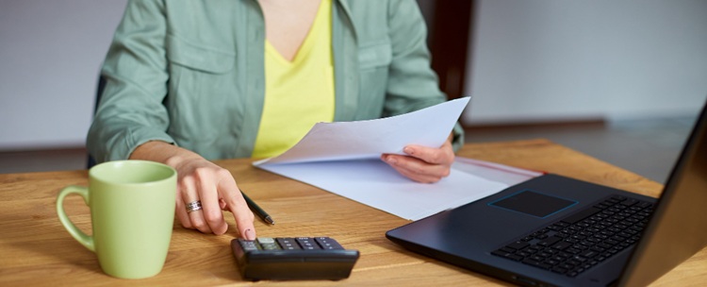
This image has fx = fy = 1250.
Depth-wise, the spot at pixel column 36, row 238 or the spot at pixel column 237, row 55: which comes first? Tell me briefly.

The spot at pixel column 36, row 238 is closer to the camera.

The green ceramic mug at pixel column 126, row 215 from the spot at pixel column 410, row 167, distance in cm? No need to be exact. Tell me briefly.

I'd say 45 centimeters.

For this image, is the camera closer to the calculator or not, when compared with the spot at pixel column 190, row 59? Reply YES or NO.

YES

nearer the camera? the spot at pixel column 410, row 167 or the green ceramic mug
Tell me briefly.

the green ceramic mug

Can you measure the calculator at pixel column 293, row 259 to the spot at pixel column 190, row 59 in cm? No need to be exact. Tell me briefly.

Straight line: 53 centimeters.

